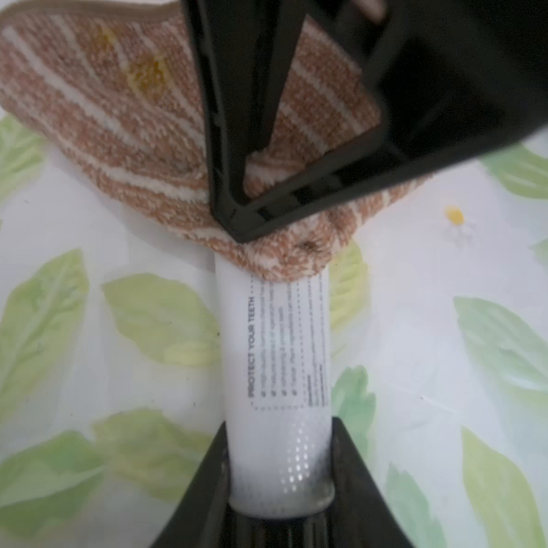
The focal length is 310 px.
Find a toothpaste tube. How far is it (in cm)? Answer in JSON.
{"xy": [277, 350], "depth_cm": 9.0}
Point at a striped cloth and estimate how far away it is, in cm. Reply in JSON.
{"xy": [121, 109], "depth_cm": 10.0}
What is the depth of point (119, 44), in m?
0.107
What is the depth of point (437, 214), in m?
0.128
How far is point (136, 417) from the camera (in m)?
0.097
